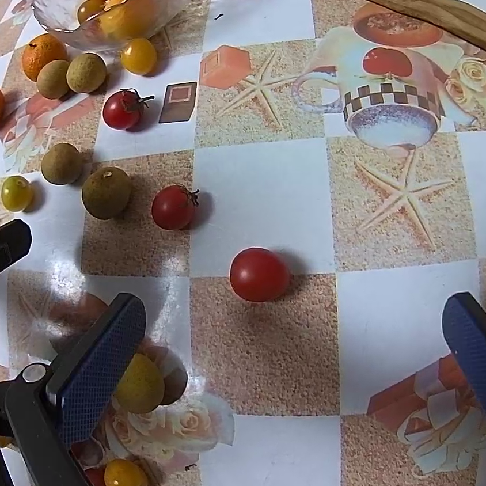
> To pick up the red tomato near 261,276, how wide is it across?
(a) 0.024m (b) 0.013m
a
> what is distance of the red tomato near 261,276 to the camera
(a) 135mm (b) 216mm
a
